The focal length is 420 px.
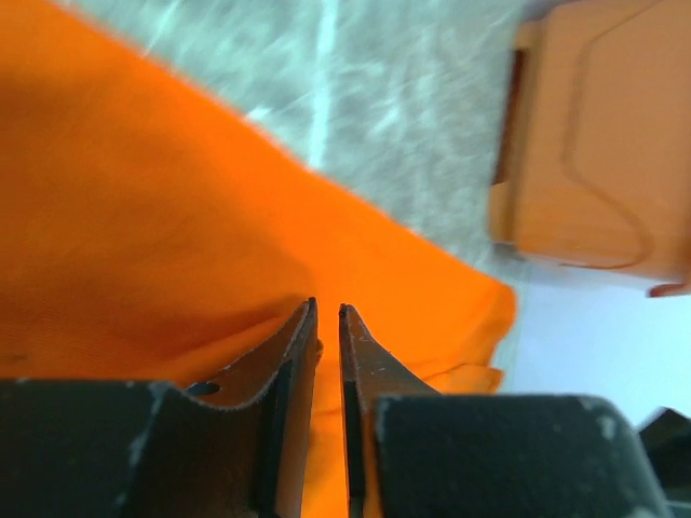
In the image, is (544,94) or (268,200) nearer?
(268,200)

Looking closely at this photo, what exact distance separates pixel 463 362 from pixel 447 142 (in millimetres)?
189

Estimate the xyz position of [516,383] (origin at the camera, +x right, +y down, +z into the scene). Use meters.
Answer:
(0.300, 0.212, 0.729)

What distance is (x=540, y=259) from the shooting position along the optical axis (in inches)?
16.55

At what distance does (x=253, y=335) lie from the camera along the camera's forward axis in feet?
0.454

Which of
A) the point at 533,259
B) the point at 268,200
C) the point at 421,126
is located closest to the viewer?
the point at 268,200

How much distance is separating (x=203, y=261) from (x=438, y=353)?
0.758 ft

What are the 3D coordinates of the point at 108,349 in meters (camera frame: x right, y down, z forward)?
(-0.055, 0.021, 0.099)

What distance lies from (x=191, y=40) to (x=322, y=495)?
0.599 ft

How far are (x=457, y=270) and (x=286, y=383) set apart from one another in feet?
0.826

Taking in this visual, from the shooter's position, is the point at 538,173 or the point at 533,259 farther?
the point at 533,259

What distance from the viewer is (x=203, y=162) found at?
0.107m

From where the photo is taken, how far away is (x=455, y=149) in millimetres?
296

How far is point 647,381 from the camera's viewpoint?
24.98 inches

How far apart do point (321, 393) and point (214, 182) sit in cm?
9.8

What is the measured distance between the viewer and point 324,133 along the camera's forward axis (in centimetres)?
16.6

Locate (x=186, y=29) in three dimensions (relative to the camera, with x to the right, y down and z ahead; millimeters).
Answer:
(-41, -60, 109)

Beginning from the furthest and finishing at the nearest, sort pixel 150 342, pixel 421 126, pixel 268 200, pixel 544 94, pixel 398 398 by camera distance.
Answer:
pixel 544 94, pixel 421 126, pixel 268 200, pixel 150 342, pixel 398 398

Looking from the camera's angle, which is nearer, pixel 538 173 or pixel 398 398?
pixel 398 398

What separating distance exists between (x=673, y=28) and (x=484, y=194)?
0.595 ft

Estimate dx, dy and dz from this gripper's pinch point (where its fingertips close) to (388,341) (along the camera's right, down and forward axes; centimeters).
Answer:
(3.0, 2.6, 8.3)

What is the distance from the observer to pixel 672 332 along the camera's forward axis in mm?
622

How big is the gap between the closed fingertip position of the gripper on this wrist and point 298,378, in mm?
49

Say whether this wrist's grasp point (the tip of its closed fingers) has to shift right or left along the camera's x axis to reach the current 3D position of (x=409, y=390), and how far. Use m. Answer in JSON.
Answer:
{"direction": "right", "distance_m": 0.018}

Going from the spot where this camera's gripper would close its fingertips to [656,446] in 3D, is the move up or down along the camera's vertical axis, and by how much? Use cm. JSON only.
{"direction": "down", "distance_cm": 10.7}

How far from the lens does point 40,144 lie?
3.03 inches

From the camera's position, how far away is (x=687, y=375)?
2.004 ft
